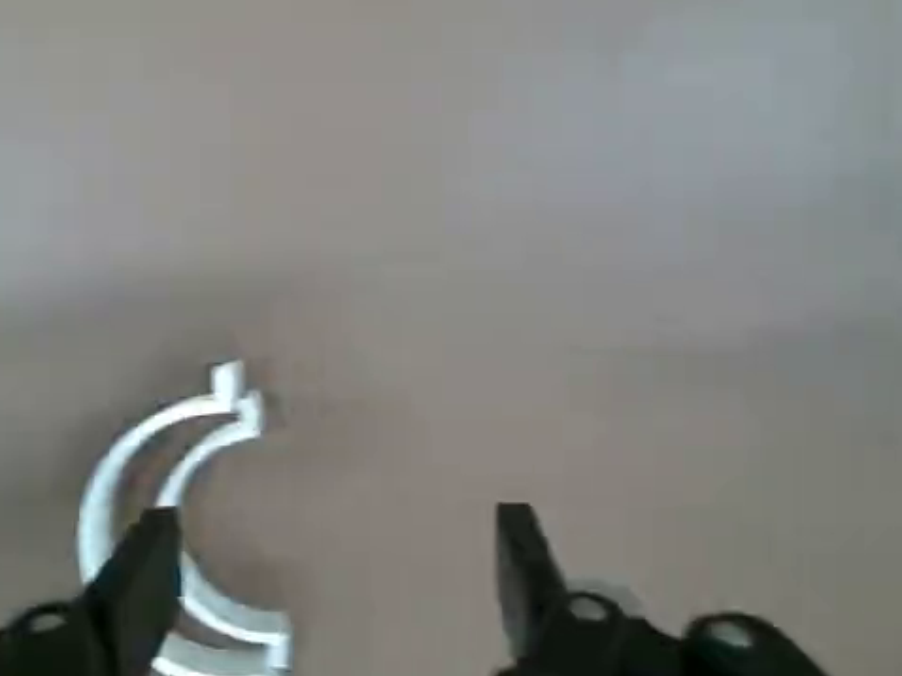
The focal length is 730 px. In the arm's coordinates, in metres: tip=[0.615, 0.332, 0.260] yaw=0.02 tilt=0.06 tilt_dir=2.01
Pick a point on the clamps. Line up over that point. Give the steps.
Clamps: at (102, 507)
Where the gripper would land: (381, 337)
Offset right in the picture ≈ -0.161 m
Offset up in the picture ≈ -0.097 m
Picture right, in the arm's axes = (cos(yaw), sin(yaw)) = (cos(0.02), sin(0.02)) = (1.000, 0.020)
Picture up, in the arm's axes = (-sin(yaw), cos(yaw)) = (-0.020, 1.000)
Move = offset right · picture right + offset up · picture up = -0.161 · (1.000, 0.020) + (-0.097) · (-0.020, 1.000) = (-0.159, -0.100) m
Target = tip + move = (0.615, 0.332) + (-0.159, -0.100) = (0.456, 0.232) m
Distance to move = √((-0.159)² + (-0.100)²) = 0.188 m
Already lined up (within 0.02 m)? 0.188 ≥ 0.02, so no
